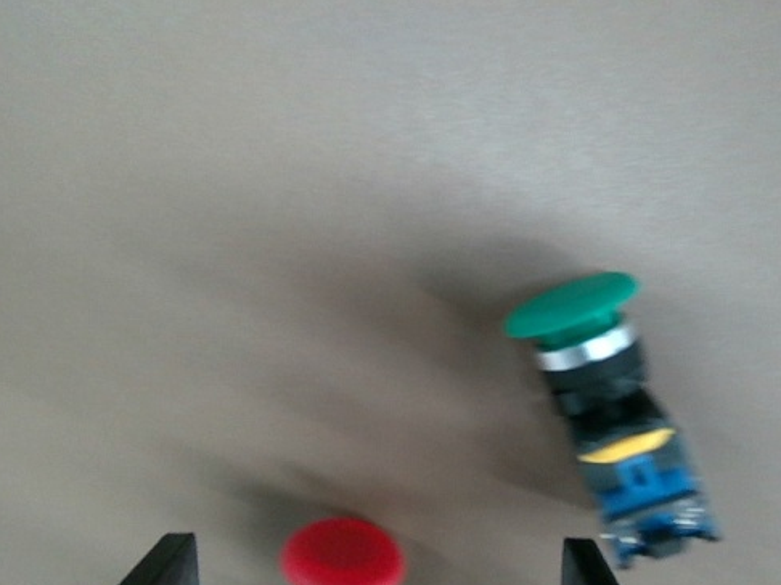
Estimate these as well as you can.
Question: Figure out the distance from the fingertips to the green button at 592,349. [centimeters]
Answer: ~7.7 cm

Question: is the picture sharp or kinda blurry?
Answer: it's a bit blurry, with soft edges on the objects and shadows.

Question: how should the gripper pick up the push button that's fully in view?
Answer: grip it gently around the narrower body below the wide cap, lining the jaws up with its tilt.

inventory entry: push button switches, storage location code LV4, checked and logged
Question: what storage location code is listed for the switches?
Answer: the storage location code is LV4.

Question: Moving forward 2 cm along where it's aimed, does the hand stay short of the red button at 341,563? Yes or no?
Answer: yes

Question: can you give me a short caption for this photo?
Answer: two colorful push buttons, one green and one red, on a plain grayish surface.

Question: Does the ray from the fingers go within 5 cm of the red button at 341,563? Yes or no?
Answer: yes

